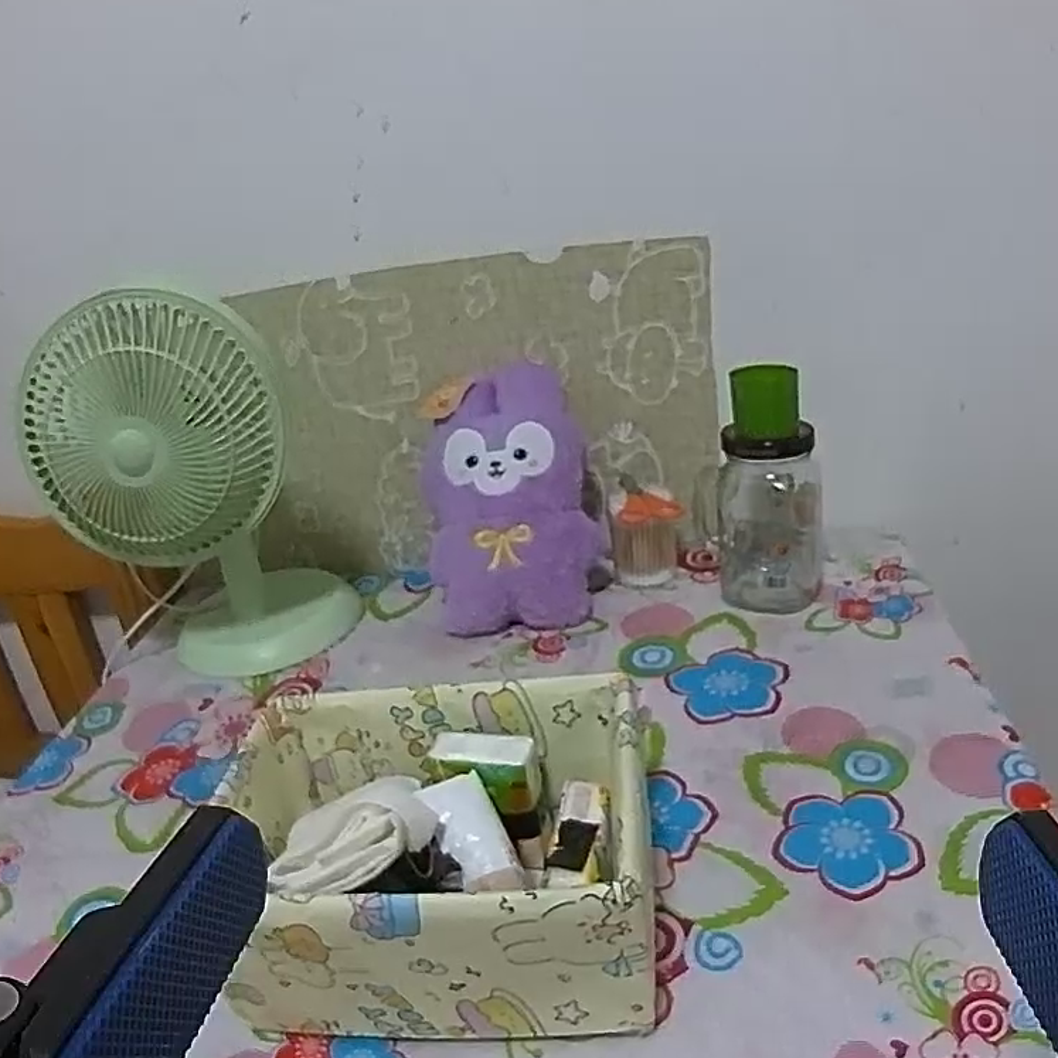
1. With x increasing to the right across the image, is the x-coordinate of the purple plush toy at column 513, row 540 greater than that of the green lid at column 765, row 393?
no
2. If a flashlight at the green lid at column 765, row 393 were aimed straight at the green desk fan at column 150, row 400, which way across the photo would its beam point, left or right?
left
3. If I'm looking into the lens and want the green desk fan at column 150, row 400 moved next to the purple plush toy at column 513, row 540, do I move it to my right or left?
left
